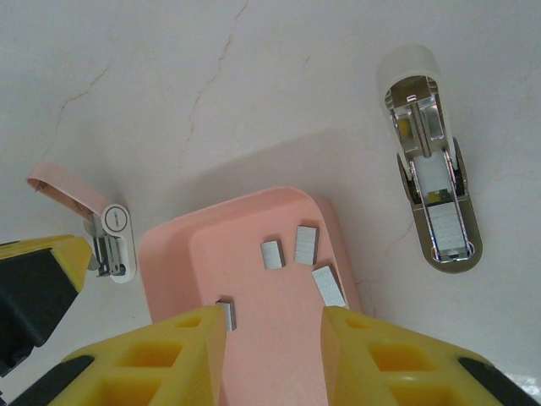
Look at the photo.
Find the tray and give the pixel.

(246, 216)

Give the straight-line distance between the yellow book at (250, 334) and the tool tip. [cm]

Yellow book not found.

